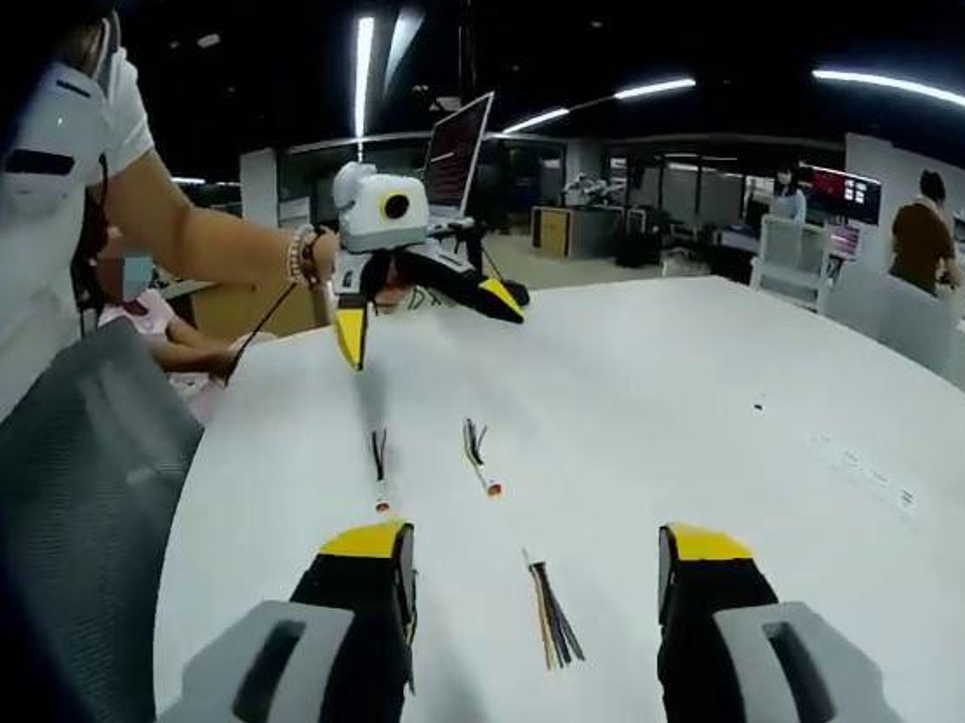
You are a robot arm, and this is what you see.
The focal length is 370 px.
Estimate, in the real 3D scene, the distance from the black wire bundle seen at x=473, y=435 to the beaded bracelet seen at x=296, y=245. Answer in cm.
26.1 centimeters
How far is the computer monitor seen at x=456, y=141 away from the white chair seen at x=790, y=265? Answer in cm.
208.6 centimeters
